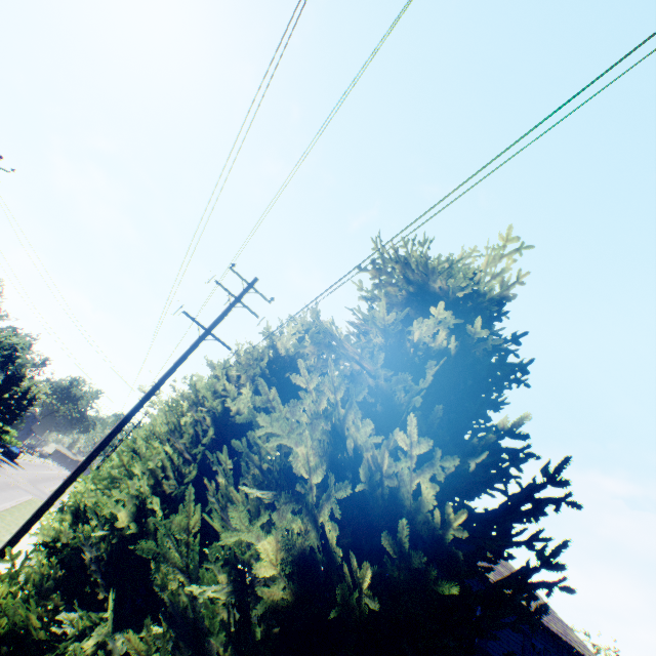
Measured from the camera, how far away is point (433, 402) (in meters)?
3.49

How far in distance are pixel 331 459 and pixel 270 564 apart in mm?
766

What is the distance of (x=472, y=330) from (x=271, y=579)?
9.07 ft

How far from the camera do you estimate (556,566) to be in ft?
8.42

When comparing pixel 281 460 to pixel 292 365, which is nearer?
pixel 281 460

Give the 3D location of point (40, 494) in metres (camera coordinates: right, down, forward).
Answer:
(-31.09, 18.01, 35.47)

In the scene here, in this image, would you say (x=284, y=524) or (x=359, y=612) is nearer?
(x=359, y=612)

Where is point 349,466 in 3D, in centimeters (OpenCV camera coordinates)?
(16, 105, 247)

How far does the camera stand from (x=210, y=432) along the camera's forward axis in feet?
21.8

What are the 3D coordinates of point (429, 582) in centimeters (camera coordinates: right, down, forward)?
(54, 134, 173)

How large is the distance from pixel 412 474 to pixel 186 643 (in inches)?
70.9

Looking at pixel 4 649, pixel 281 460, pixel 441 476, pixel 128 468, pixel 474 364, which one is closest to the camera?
pixel 441 476

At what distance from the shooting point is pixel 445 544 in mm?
2045

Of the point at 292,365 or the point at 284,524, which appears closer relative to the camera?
the point at 284,524

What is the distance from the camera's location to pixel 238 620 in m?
2.19

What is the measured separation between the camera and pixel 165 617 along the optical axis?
83.0 inches

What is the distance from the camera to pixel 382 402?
3.08 m

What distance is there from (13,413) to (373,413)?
251 feet

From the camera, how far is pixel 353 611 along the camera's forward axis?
1785 millimetres

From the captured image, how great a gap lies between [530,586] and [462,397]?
159 centimetres

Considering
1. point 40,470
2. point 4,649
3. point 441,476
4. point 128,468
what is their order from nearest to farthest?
point 441,476, point 4,649, point 128,468, point 40,470

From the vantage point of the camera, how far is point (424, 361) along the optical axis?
352 centimetres

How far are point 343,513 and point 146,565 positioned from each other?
19.2 ft
